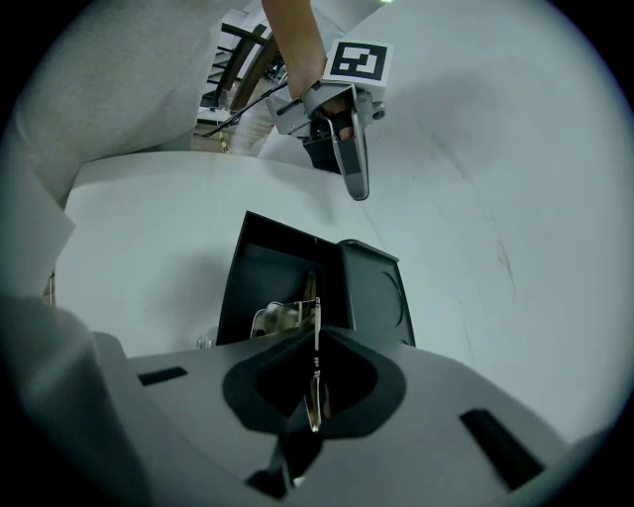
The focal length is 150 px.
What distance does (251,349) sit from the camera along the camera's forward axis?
6.8 cm

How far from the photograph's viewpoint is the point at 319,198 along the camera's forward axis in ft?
1.08

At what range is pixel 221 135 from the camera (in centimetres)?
120.5

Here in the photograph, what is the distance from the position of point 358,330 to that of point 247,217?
0.532 ft

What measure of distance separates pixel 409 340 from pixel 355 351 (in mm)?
198

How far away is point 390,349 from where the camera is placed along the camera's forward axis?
0.218ft

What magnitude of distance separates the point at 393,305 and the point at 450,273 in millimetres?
254

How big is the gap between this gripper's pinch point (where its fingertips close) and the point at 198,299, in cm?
11.6

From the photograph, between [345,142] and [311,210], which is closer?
[345,142]

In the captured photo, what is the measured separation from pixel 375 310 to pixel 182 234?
25.1 centimetres

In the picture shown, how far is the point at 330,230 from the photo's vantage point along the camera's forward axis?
1.003 ft

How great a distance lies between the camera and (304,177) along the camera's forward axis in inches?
12.92

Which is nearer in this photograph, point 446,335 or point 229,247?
point 229,247

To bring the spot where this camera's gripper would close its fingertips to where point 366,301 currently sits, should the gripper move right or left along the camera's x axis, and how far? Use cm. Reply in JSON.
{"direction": "right", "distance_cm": 6.5}

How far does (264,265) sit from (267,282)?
0.02 metres

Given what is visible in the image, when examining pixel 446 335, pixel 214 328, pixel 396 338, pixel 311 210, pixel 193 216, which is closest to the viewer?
pixel 214 328

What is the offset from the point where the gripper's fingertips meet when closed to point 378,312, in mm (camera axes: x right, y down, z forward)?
(86, 26, 76)

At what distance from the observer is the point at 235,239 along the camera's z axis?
0.574 feet

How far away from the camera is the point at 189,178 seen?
0.16 meters

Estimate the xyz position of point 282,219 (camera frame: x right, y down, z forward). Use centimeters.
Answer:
(-5.9, -5.5, 23.8)

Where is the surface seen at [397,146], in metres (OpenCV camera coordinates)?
(0.223, -0.303, 0.343)

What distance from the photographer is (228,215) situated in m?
0.18

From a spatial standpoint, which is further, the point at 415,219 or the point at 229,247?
the point at 415,219

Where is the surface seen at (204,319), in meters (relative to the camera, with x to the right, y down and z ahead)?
(-0.114, 0.066, 0.120)

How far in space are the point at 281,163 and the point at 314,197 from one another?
4.16 inches

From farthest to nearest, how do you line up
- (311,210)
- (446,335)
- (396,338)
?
1. (446,335)
2. (311,210)
3. (396,338)

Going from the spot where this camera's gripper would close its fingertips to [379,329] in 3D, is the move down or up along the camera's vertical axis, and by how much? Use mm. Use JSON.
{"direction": "down", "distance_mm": 44}
